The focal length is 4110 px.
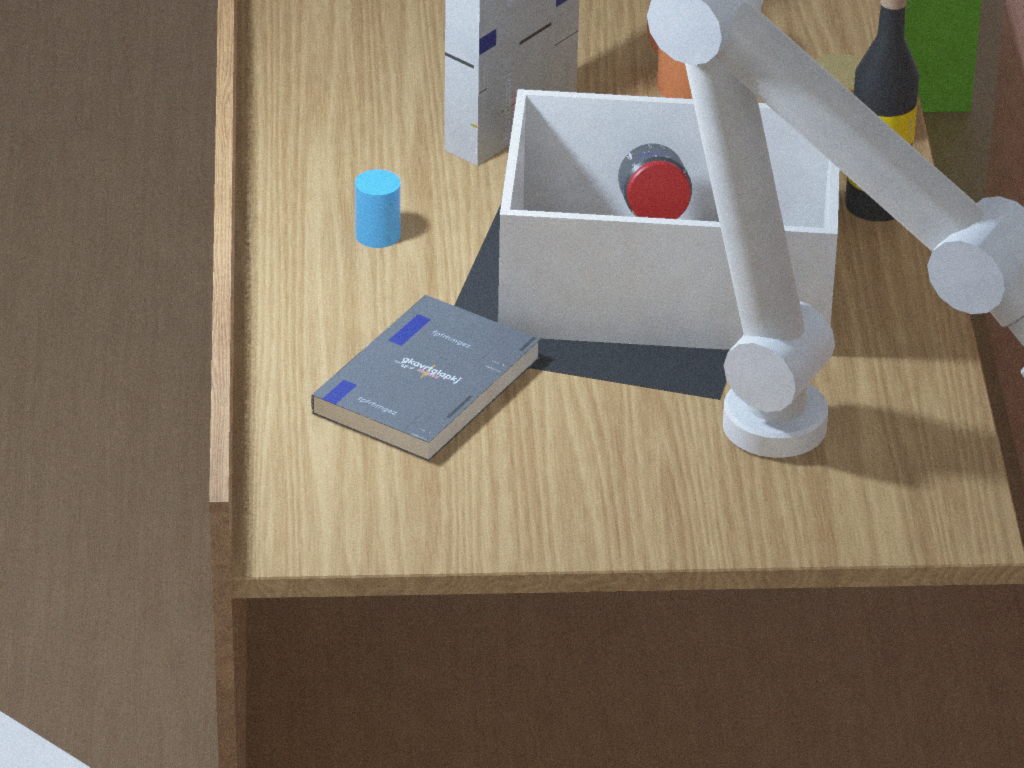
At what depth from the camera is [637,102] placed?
4819mm

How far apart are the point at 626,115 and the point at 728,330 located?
0.309 m

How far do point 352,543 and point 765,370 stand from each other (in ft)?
1.613

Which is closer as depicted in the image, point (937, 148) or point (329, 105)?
point (329, 105)

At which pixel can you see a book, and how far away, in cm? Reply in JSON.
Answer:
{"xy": [425, 377], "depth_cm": 461.8}

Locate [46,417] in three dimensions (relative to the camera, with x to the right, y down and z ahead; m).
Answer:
(-0.637, 0.046, 5.623)

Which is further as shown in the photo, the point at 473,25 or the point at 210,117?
the point at 210,117

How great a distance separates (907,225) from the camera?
4.309 meters

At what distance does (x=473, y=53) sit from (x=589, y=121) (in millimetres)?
179

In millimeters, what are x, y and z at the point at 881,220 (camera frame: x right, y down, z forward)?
(443, -196, 4927)

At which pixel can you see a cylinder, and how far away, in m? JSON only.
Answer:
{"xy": [377, 208], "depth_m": 4.832}

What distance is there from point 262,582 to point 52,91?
205.5 centimetres

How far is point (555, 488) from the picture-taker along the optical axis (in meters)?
4.506

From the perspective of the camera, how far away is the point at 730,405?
4.574m

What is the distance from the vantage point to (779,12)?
208.81 inches

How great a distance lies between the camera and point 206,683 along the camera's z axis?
204.24 inches

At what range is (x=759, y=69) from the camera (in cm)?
430.0

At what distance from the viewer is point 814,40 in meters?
5.251

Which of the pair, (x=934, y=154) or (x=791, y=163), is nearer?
(x=791, y=163)
